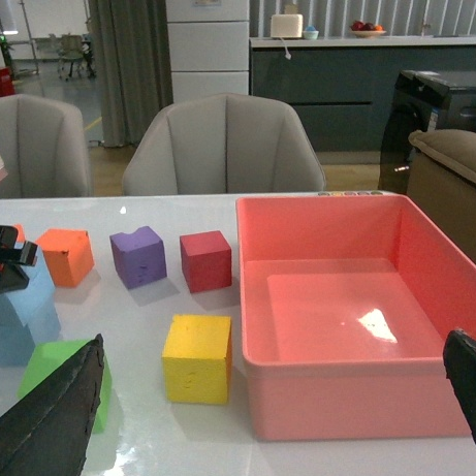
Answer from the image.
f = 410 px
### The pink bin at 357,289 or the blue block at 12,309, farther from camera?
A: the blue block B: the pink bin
B

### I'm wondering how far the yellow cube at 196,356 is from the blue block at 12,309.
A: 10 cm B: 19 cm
B

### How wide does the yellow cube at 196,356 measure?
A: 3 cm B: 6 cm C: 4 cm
B

